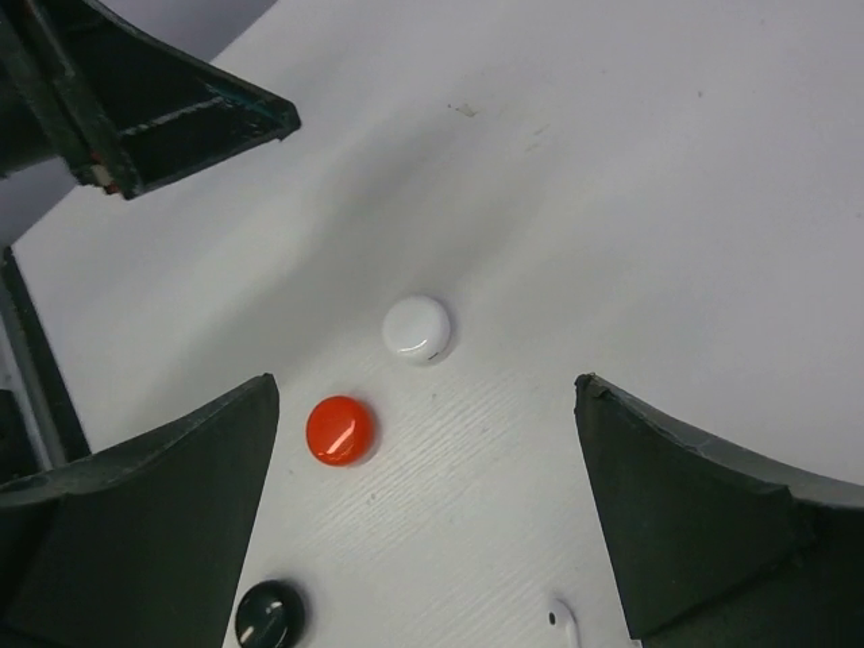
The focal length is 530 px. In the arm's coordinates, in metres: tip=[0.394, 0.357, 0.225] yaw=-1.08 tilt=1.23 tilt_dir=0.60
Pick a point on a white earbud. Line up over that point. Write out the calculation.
White earbud: at (562, 621)
Where the gripper would land: (522, 451)
Gap right in the picture: about 0.019 m
Gap up in the picture: about -0.098 m
Picture right, in the arm's axes = (cos(yaw), sin(yaw)) = (cos(-1.08), sin(-1.08)) = (0.471, -0.882)
Picture up, in the arm's axes = (-sin(yaw), cos(yaw)) = (0.882, 0.471)
Move = gap right * picture right + gap up * picture up = 0.019 * (0.471, -0.882) + (-0.098) * (0.882, 0.471) = (-0.077, -0.063) m
Target = tip + move = (0.394, 0.357) + (-0.077, -0.063) = (0.317, 0.294) m
Distance to move = sqrt((-0.077)^2 + (-0.063)^2) = 0.099 m
Lined up before moving (within 0.02 m)? 0.099 >= 0.02, so no
